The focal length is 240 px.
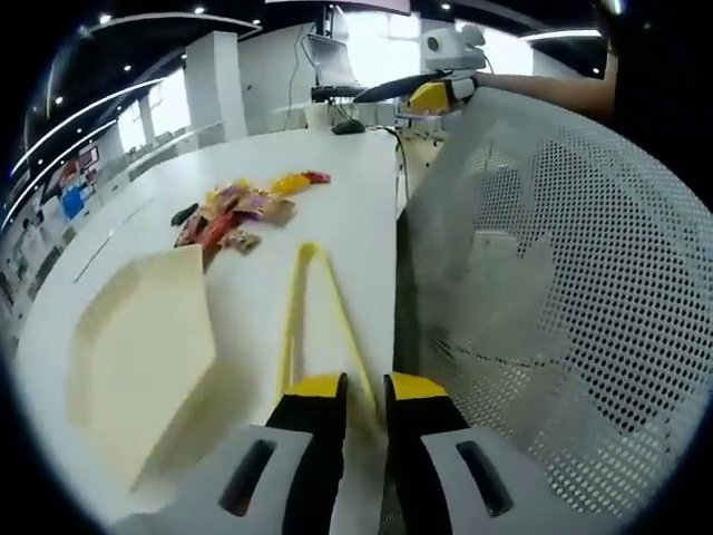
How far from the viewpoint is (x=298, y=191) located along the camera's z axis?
11.67 inches

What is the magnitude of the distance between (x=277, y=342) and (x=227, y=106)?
14.799ft

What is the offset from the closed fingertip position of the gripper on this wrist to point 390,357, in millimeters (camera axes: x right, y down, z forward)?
(17, 1, 10)

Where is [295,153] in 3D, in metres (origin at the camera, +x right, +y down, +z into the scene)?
(-0.149, -0.250, 0.441)

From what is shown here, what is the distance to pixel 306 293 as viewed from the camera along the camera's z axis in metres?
0.17

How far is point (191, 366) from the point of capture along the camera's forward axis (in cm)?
11.6

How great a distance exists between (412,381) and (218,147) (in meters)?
0.91

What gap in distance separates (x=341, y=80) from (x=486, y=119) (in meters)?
0.83

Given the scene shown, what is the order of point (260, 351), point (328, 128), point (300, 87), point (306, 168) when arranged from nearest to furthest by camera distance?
point (260, 351)
point (306, 168)
point (328, 128)
point (300, 87)

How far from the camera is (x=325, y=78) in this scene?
0.63 m

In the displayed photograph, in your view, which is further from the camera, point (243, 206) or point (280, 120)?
point (280, 120)

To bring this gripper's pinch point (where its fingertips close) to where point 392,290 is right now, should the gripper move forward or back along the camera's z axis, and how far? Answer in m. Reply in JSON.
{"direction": "forward", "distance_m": 0.048}

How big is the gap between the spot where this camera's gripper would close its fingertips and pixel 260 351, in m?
0.07

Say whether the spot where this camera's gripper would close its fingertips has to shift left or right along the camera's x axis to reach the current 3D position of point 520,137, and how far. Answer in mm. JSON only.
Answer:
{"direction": "right", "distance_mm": 128}

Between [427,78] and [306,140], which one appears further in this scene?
[306,140]

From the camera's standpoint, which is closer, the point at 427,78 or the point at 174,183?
the point at 427,78

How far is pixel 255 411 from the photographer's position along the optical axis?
0.346 feet

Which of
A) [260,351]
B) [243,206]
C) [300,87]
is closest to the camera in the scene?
[260,351]

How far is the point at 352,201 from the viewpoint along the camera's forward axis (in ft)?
0.89

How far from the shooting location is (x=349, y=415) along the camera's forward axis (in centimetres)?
10.8

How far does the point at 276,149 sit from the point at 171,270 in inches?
16.91

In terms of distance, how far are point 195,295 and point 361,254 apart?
0.15 metres

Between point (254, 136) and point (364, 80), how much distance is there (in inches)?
147.52

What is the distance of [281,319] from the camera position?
0.501 feet

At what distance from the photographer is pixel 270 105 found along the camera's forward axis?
3559 millimetres

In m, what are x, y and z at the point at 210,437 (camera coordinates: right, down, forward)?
(-0.091, 0.097, 0.088)

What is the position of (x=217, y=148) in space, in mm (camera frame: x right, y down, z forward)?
(-523, -432, 628)
